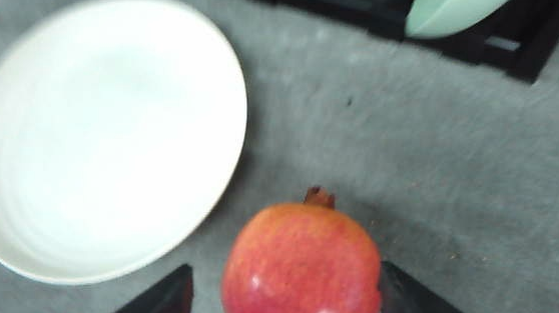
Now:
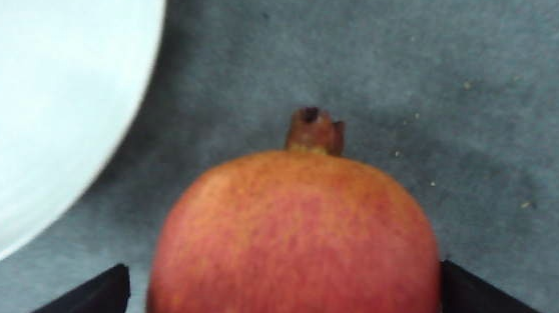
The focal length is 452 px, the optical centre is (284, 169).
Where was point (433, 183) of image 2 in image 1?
[394, 241]
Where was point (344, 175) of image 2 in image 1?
[323, 211]
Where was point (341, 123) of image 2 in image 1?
[333, 195]
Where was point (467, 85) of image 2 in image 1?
[413, 184]
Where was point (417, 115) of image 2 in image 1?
[384, 200]
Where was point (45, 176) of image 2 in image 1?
[170, 227]
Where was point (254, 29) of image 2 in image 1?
[292, 152]
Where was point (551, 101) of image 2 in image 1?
[465, 194]
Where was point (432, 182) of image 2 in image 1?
[394, 240]
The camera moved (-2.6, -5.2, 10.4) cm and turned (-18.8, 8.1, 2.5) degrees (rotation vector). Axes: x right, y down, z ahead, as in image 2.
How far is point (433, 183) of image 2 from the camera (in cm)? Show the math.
Same point in image 1: (394, 241)
Lens distortion: small
With the camera's turn undone = (394, 241) rotated by (18.8, -8.1, -2.5) degrees = (328, 88)
Parallax in x = 328 - 433 = -105 px
Pixels from centre = 328 - 284 = 44 px
Depth = (focal length · move right - pixels from centre · move ahead) / parallax = (452 · (-2.6) - 44 · 10.4) / (-105) = (-1175.2 - 457.6) / (-105) = -1632.8 / (-105) = 15.6 cm
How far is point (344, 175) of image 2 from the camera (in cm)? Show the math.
Same point in image 1: (323, 211)
Lens distortion: small
With the camera's turn undone = (323, 211) rotated by (18.8, -8.1, -2.5) degrees = (257, 60)
Parallax in y = 60 - 175 = -115 px
Pixels from centre = 60 - 169 = -109 px
Depth = (focal length · move down - pixels from centre · move ahead) / parallax = (452 · (-5.2) - (-109) · 10.4) / (-115) = (-2350.4 - (-1133.6)) / (-115) = -1216.8 / (-115) = 10.6 cm
